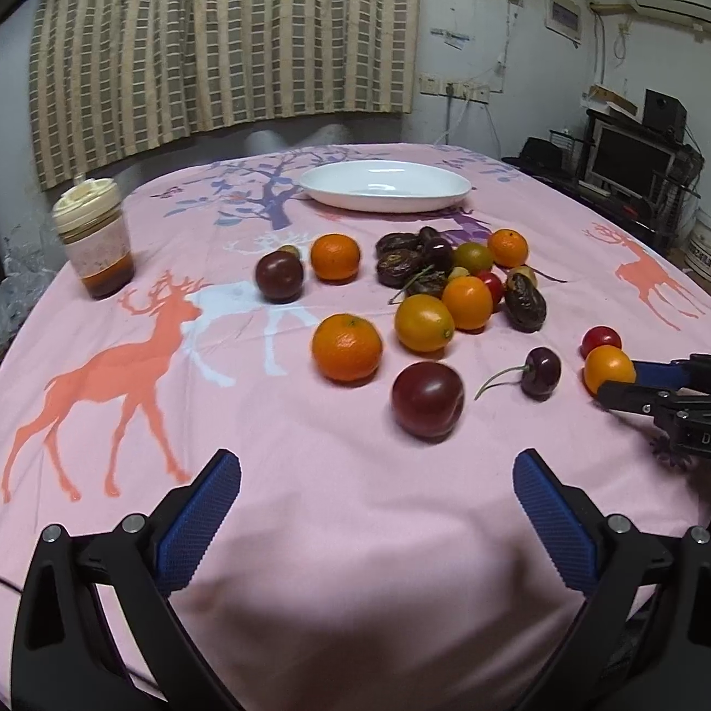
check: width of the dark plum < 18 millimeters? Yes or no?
No

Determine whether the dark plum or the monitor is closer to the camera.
The dark plum

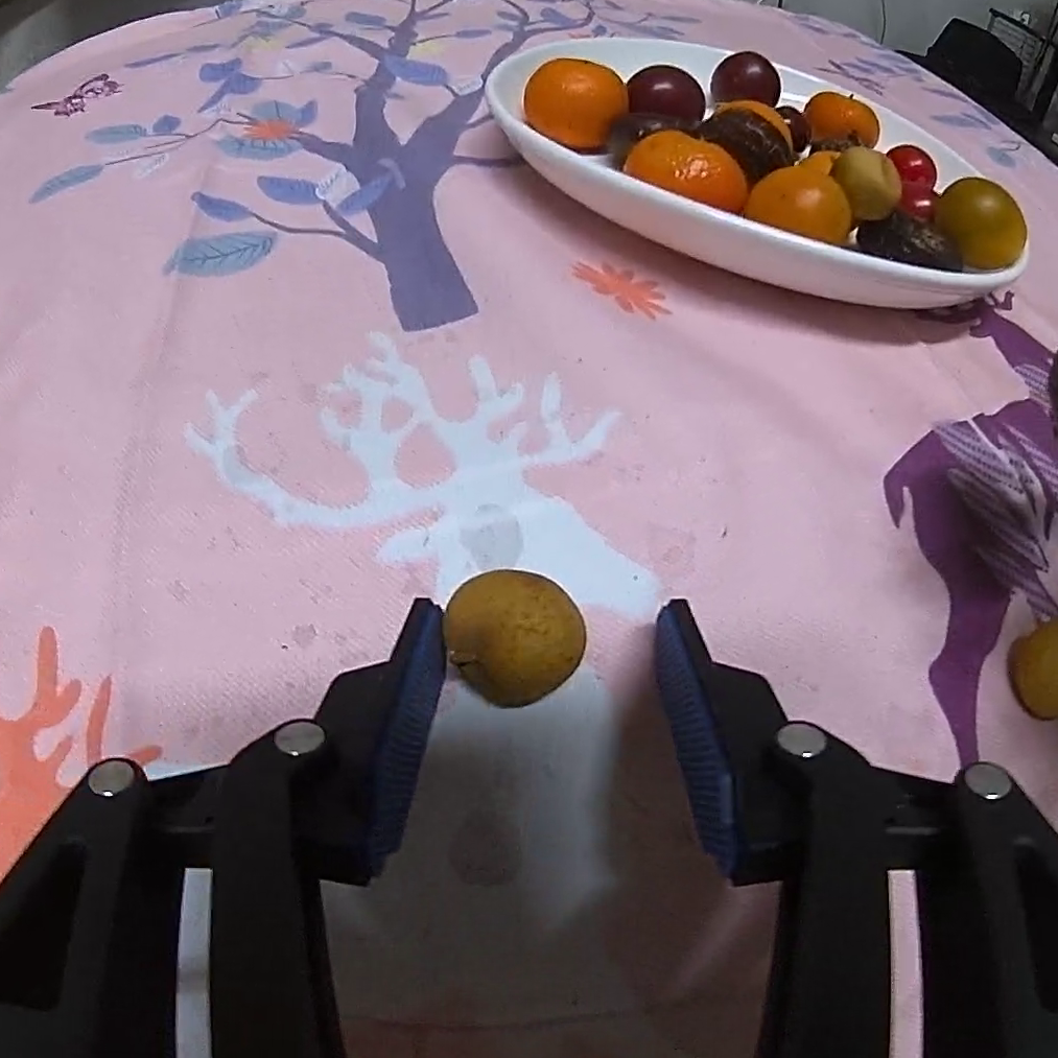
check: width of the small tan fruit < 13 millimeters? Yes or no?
No

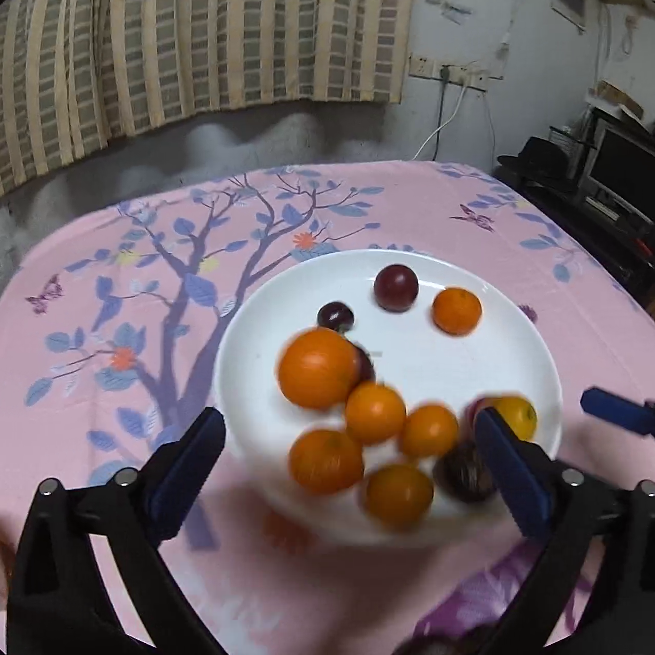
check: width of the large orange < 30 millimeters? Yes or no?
No

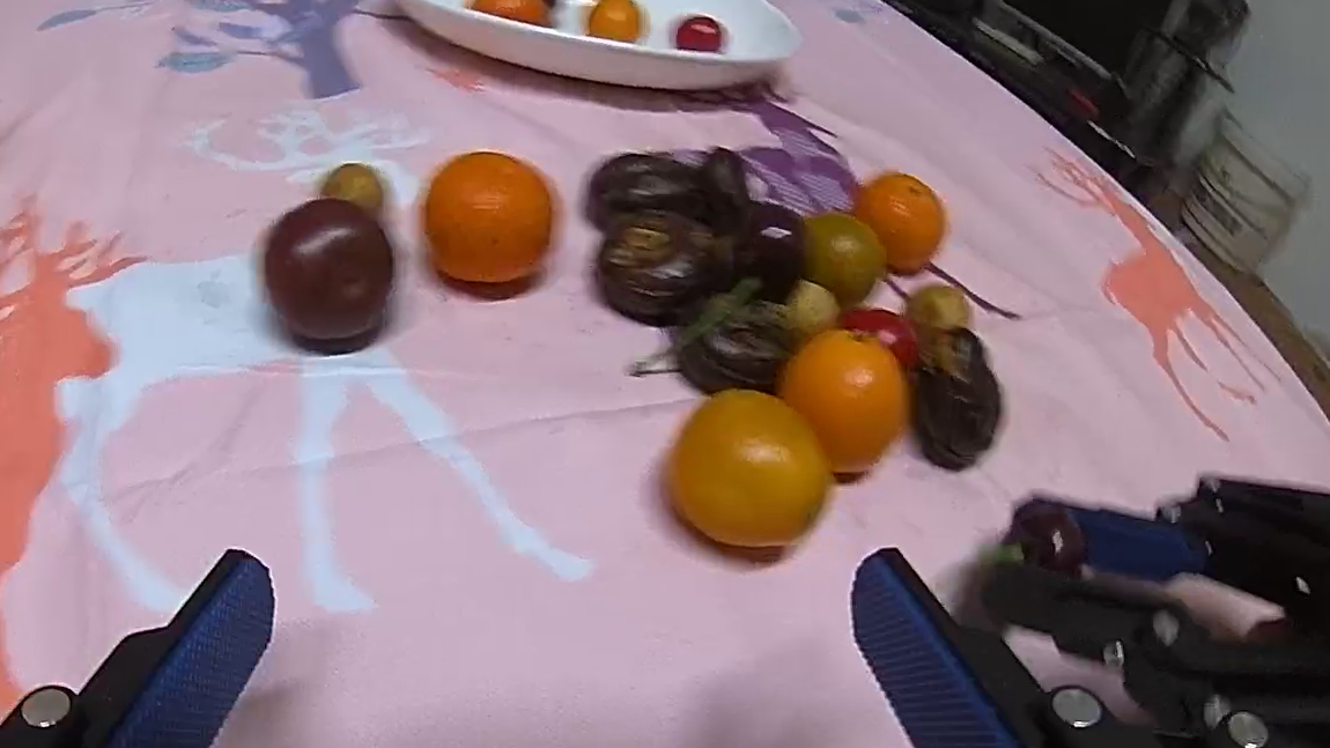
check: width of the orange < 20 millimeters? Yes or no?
No

